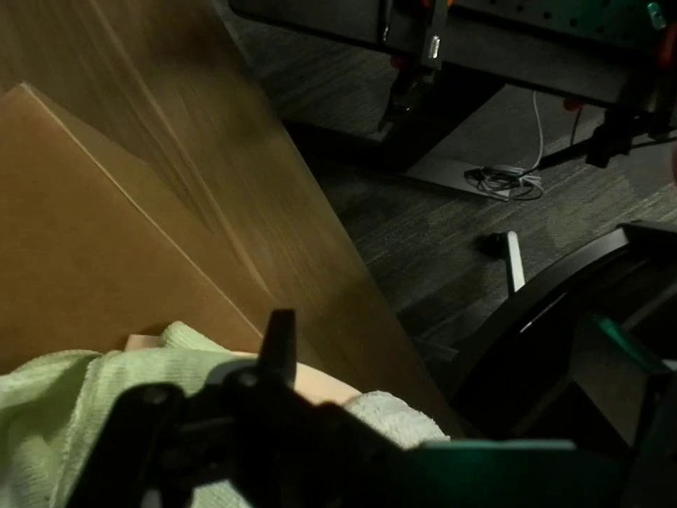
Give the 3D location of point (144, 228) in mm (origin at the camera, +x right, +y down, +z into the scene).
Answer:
(-115, -15, 306)

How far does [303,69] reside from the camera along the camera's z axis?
1301 mm

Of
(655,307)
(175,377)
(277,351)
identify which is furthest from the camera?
(655,307)

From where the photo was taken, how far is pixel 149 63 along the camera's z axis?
56.4cm

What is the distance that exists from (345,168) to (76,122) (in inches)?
38.31

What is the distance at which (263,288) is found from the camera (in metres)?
0.570

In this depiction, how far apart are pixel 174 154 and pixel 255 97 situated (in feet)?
0.357

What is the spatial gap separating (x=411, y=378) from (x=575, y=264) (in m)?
0.407

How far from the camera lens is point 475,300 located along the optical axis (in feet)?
4.391

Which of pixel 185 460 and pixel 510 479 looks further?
pixel 185 460

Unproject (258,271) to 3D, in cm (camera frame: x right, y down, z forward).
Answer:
(-8.8, 2.0, 57.1)

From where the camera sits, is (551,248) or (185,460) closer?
(185,460)

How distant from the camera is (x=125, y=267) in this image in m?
0.305

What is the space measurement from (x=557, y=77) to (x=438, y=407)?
36.5 cm

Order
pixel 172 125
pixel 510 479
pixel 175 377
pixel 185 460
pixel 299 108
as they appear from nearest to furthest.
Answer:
pixel 510 479, pixel 185 460, pixel 175 377, pixel 172 125, pixel 299 108

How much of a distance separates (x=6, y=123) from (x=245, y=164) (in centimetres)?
28.8

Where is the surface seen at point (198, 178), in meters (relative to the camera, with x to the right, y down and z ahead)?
(-0.153, -0.082, 0.567)

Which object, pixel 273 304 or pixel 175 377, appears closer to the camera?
pixel 175 377

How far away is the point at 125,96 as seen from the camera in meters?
0.560

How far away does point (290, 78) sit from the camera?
1.297 m

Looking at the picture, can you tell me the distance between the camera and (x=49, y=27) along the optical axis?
0.554m

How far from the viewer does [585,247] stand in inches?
32.96

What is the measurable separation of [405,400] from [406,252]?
2.490 ft
